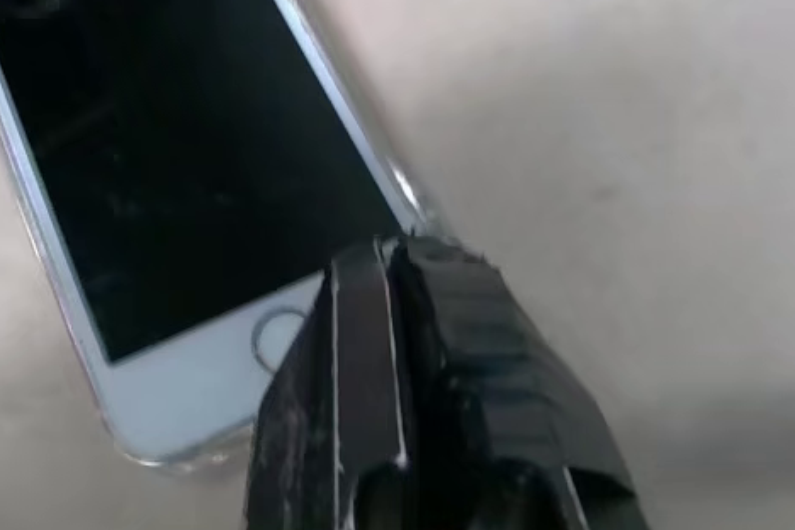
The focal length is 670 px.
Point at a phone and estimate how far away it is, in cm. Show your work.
Location: (269, 184)
Opposite edges: (19, 195), (332, 55)
Span in the image = √((332 − 19)² + (195 − 55)²) = 343 px
Actual span ≈ 5.7 cm
Depth = focal length × actual span / span in the image = 670 × 5.7 / 343 = 11.1 cm
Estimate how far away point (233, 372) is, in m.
0.098
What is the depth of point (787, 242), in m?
0.101
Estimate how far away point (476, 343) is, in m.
0.066
